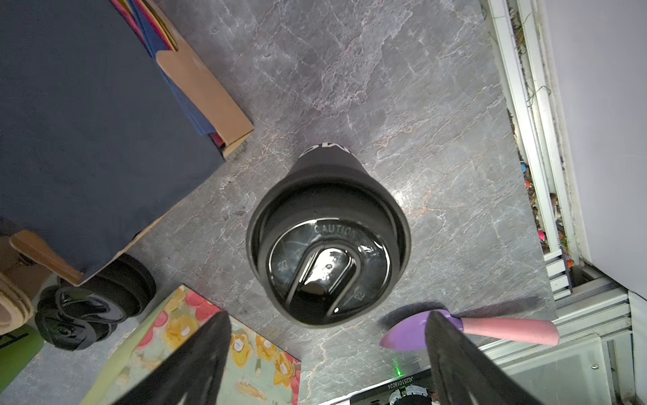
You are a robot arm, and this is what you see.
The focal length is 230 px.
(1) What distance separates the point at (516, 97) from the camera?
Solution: Roughly 207 mm
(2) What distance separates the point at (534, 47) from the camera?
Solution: Roughly 220 mm
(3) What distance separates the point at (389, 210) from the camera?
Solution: Roughly 110 mm
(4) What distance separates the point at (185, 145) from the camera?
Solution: Roughly 151 mm
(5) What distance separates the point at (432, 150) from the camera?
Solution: Roughly 212 mm
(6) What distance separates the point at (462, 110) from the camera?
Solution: Roughly 198 mm
